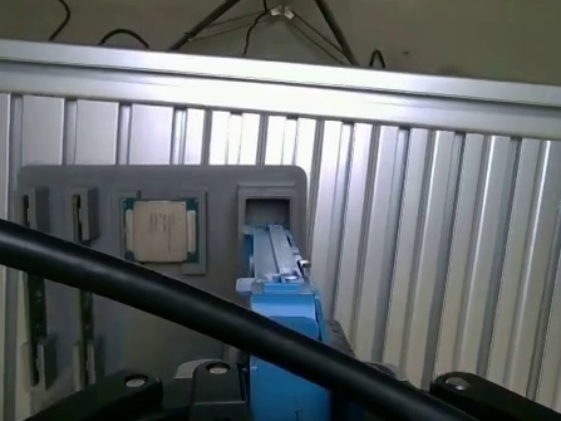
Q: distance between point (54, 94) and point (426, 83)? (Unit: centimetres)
26.3 centimetres
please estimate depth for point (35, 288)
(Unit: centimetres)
33.8 centimetres
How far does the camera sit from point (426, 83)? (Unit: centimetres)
35.4 centimetres
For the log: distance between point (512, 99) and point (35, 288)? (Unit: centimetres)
36.3 centimetres
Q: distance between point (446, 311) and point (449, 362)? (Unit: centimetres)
4.0 centimetres
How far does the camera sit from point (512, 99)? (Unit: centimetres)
35.9 centimetres
